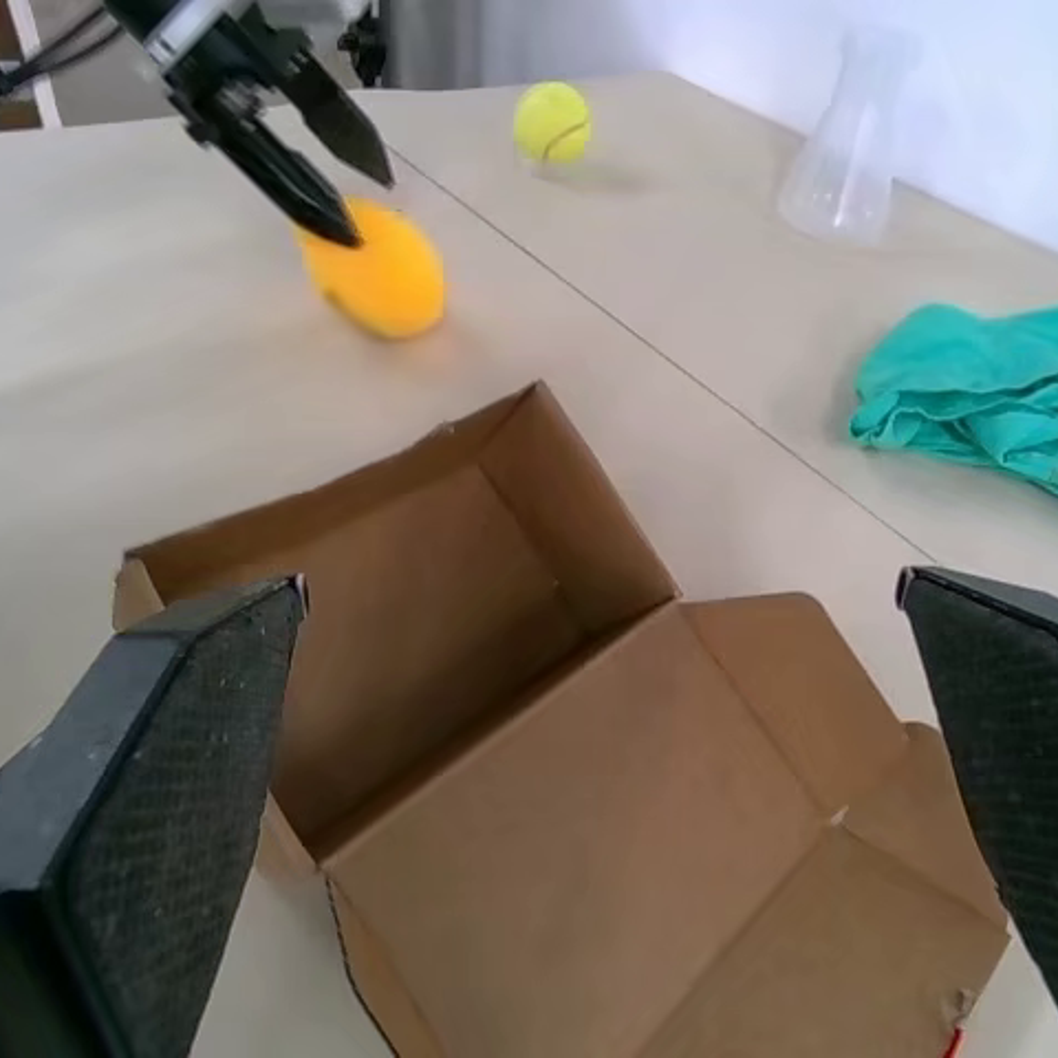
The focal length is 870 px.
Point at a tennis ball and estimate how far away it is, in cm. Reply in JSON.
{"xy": [552, 117], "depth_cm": 61.9}
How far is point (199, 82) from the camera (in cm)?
32.8
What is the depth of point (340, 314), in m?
0.468
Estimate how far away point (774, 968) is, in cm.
24.1
